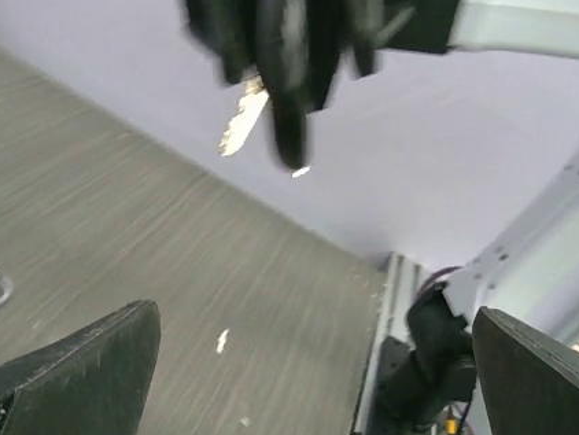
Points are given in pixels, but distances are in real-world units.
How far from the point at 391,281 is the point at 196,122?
372mm

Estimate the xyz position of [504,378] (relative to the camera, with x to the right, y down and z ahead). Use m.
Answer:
(0.050, 0.037, 0.119)

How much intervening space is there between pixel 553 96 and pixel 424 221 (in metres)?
0.244

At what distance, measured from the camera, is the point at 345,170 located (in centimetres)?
79.7

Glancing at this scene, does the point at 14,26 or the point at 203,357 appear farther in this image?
the point at 14,26

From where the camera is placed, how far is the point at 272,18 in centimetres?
11.4

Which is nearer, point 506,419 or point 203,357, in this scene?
point 506,419

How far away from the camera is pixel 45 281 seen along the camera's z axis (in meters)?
0.499

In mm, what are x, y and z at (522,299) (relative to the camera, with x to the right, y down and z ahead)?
(196, 69, 438)

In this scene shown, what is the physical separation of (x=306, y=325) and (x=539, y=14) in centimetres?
40.2

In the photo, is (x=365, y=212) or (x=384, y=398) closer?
(x=384, y=398)

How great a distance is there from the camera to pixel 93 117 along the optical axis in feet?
2.516

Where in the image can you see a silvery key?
(242, 115)

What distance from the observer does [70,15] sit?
2.628 ft

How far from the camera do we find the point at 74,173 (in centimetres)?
64.6

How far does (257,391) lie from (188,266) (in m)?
0.169

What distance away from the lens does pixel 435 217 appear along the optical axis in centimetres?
79.5

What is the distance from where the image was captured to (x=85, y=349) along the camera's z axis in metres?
0.106
